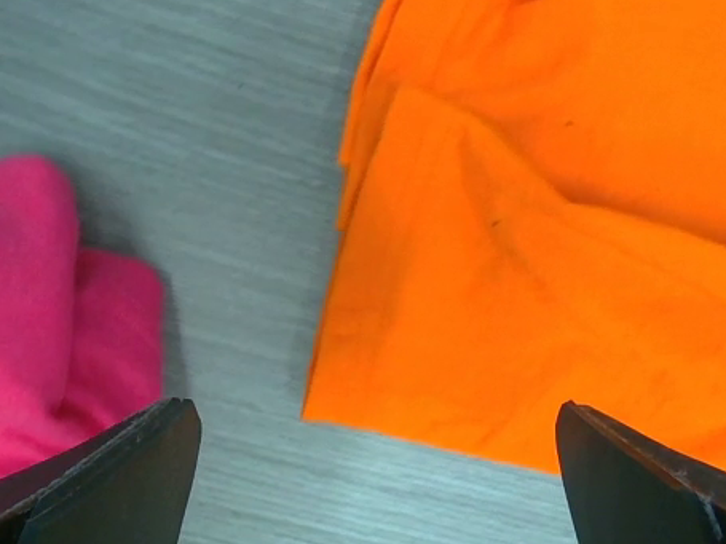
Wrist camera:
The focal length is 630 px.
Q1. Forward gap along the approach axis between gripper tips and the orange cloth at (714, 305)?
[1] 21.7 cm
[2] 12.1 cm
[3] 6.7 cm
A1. 3

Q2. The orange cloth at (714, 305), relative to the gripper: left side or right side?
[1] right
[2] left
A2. 1

